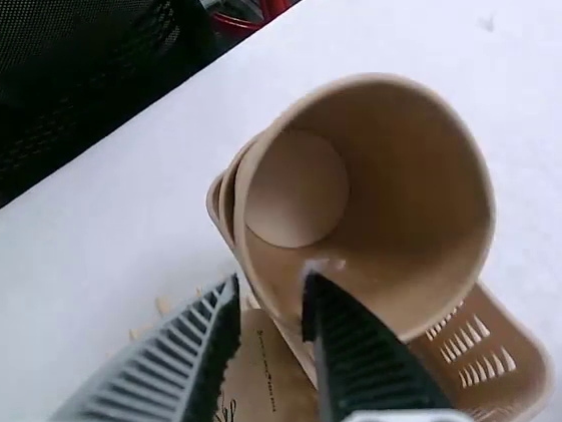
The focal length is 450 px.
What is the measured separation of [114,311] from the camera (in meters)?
0.380

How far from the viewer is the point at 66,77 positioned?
64.5cm

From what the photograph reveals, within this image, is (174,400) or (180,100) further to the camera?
(180,100)

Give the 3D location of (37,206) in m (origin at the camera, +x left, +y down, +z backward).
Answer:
(0.243, -0.004, -0.446)

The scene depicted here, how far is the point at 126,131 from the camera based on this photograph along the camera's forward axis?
46.3 centimetres

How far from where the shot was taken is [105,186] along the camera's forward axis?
17.28 inches

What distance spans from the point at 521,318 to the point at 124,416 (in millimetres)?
306

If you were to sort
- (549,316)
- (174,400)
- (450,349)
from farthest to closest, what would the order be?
1. (549,316)
2. (450,349)
3. (174,400)

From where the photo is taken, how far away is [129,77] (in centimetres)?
70.6

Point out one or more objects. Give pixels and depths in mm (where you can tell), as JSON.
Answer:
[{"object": "paper cup", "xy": [395, 189]}, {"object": "basket", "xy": [506, 361], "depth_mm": 198}]

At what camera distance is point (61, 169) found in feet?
1.515

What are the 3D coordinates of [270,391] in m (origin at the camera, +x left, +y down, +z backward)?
(0.007, 0.125, -0.316)

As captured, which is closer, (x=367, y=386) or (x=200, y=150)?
(x=367, y=386)

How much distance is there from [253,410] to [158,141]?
268mm

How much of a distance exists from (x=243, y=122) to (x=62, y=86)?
0.373 metres

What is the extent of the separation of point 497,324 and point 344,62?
315mm

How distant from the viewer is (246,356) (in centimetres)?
32.8

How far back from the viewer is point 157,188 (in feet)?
1.393
